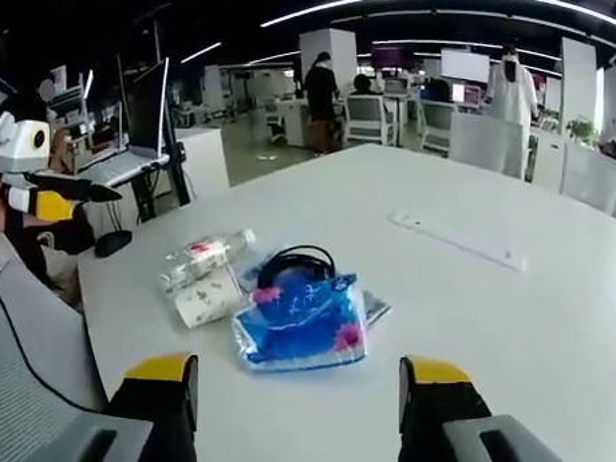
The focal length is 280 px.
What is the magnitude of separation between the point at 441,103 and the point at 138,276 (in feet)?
8.886

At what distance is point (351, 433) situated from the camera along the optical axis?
212mm

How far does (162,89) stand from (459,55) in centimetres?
331.2

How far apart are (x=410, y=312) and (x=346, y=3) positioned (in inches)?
203.38

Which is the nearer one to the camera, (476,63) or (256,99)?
(476,63)

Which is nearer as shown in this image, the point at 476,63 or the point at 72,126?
the point at 476,63

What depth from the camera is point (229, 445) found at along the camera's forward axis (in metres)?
0.201

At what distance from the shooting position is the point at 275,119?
4.553 meters

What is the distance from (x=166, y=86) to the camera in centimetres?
54.2

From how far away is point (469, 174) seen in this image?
832mm

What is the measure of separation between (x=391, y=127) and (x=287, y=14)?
10.642 feet

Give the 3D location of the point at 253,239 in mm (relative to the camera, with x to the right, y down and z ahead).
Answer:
(-92, 14, 472)

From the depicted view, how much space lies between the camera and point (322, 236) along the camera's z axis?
0.532m

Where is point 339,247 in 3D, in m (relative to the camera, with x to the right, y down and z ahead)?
(0.056, 0.028, 0.496)

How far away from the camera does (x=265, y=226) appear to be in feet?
1.896

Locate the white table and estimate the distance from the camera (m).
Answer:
[522, 312], 0.311 m

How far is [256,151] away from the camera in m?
4.268

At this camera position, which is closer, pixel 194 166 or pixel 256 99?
pixel 194 166
